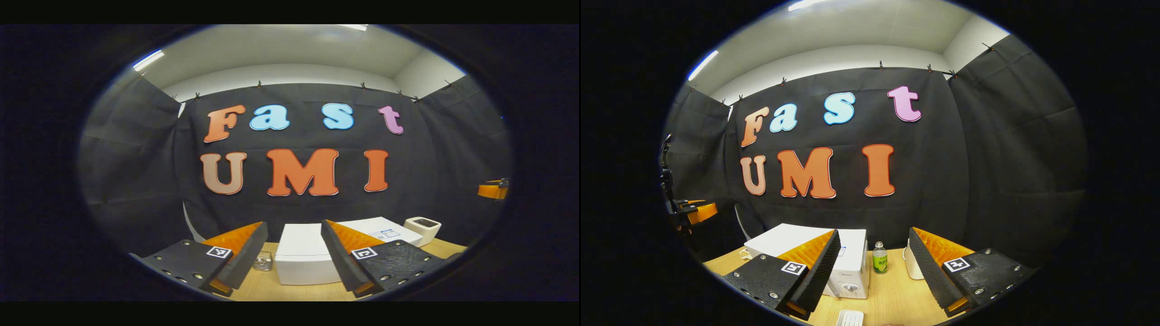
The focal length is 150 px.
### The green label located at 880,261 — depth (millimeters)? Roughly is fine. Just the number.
427

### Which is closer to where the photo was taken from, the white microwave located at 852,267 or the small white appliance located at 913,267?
white microwave

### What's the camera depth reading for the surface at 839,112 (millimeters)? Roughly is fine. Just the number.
750

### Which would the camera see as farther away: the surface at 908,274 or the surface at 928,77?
surface at 928,77

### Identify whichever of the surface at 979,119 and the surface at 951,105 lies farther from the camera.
surface at 951,105

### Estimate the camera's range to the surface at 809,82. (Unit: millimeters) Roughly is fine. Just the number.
769

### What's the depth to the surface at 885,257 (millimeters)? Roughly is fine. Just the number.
436

